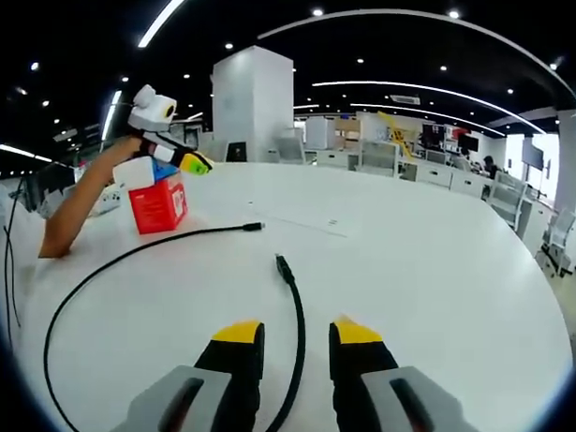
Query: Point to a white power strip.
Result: white power strip not found
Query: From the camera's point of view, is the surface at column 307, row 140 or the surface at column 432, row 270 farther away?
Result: surface at column 307, row 140
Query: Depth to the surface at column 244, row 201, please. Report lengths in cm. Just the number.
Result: 45.9
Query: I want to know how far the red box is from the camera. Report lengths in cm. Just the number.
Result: 30.2
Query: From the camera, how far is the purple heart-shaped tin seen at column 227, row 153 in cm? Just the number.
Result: purple heart-shaped tin not found
